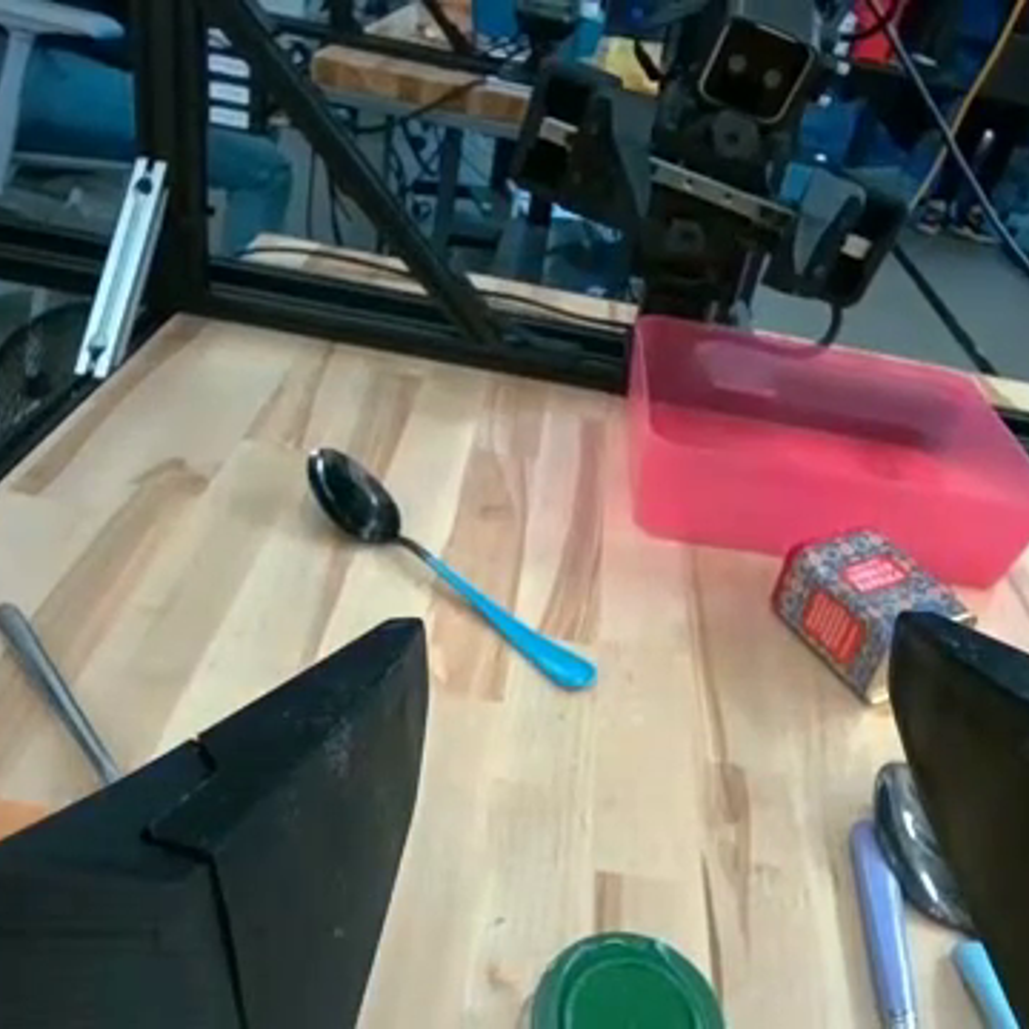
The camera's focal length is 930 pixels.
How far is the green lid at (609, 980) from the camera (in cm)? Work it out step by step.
Actual span ≈ 3.7 cm
Endpoints: (544, 980), (704, 980)
Span in the image = 704 − 544 = 160 px
Depth = focal length × actual span ÷ span in the image = 930 × 3.7 ÷ 160 = 21.5 cm
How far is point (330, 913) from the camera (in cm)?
7.7
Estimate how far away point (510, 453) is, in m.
0.598
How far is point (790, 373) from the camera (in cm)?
68.5
